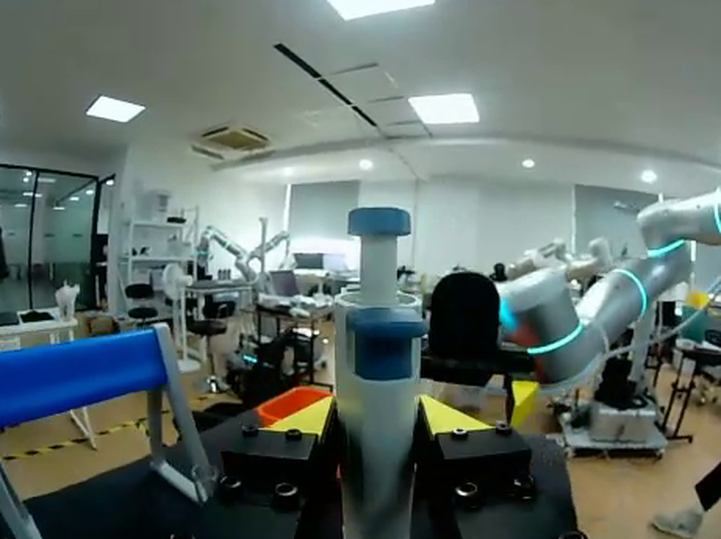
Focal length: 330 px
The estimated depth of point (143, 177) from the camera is 398 cm.
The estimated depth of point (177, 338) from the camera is 322 cm.
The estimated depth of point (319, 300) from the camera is 250 cm.
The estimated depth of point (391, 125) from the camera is 351 cm.
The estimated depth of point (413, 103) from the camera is 284 cm.
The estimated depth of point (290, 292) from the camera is 247 cm.
